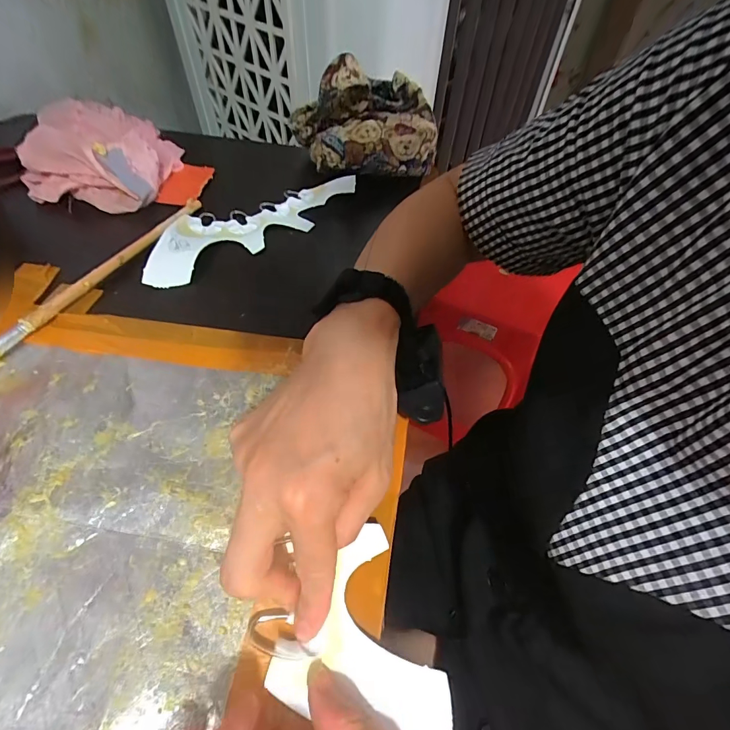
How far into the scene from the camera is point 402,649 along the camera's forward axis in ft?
1.114

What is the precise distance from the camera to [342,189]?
16.58 inches

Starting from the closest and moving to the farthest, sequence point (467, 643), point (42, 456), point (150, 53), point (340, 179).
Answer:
point (42, 456)
point (467, 643)
point (340, 179)
point (150, 53)

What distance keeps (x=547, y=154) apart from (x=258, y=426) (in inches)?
9.38

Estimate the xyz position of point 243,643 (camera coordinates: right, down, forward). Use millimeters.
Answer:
(-63, 144, 204)

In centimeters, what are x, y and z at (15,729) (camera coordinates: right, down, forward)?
(-16.2, 16.9, 18.2)

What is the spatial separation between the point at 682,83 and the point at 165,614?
1.194ft

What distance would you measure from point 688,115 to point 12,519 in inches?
15.92

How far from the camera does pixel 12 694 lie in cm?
19.0

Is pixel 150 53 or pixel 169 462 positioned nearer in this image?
pixel 169 462

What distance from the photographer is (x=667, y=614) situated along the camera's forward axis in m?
0.191

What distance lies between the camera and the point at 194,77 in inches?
28.03

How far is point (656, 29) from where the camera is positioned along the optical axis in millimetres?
1114

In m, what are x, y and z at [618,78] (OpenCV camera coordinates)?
(0.136, -0.154, 0.211)

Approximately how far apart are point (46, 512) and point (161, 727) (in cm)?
13.4

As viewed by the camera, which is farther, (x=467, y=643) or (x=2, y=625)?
(x=467, y=643)

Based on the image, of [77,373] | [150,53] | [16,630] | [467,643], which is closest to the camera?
[16,630]

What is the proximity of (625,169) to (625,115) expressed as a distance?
0.027 meters

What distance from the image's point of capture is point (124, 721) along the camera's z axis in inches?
7.21

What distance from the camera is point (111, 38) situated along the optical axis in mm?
715

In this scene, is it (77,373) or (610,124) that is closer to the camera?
(610,124)

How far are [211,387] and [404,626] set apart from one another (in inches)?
10.67

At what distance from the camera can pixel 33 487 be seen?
24.1 cm
